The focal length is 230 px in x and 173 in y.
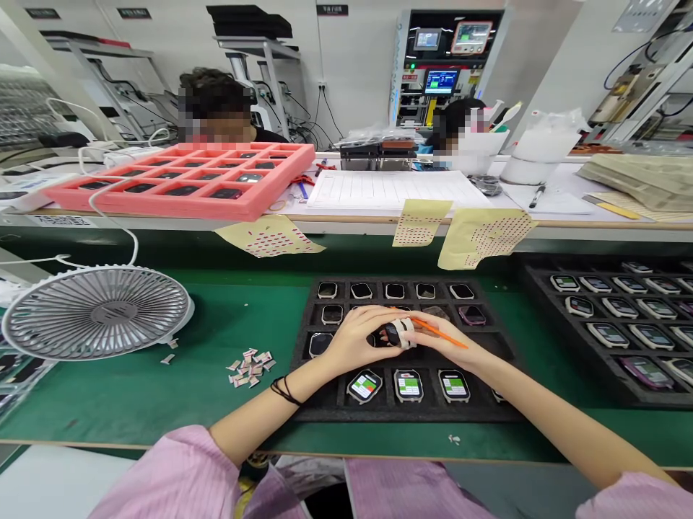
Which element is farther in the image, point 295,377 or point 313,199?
point 313,199

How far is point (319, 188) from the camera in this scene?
42.2 centimetres

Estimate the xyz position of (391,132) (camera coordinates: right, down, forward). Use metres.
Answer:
(0.090, -0.337, 0.459)

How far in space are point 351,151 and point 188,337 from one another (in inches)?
22.88

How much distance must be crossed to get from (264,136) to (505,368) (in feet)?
4.483

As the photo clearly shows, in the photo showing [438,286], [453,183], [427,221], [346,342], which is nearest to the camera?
[346,342]

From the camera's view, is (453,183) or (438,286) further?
(438,286)

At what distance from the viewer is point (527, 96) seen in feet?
6.847

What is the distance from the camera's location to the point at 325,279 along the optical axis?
0.515m

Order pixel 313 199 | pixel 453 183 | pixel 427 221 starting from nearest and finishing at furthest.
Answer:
pixel 427 221, pixel 313 199, pixel 453 183

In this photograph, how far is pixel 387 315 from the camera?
0.309m

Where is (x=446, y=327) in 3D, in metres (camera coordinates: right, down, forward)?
(0.138, 0.124, 0.307)

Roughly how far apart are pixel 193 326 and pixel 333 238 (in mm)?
454

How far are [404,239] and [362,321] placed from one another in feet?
0.625

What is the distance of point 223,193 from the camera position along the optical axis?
0.349 m

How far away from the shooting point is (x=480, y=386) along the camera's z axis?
0.323m

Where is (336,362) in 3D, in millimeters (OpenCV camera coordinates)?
(-13, 178, 297)

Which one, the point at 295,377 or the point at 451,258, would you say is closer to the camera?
the point at 295,377

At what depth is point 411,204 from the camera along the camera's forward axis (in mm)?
310

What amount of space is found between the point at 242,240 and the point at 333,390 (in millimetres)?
348

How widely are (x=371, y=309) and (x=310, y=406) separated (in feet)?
0.605

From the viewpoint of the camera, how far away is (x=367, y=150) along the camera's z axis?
1.567ft

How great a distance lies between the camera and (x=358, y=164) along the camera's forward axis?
0.580m
